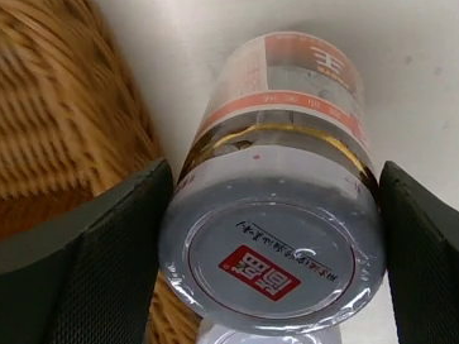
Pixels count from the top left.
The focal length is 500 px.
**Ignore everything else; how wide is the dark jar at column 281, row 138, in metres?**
0.053

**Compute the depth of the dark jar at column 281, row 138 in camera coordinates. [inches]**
5.1

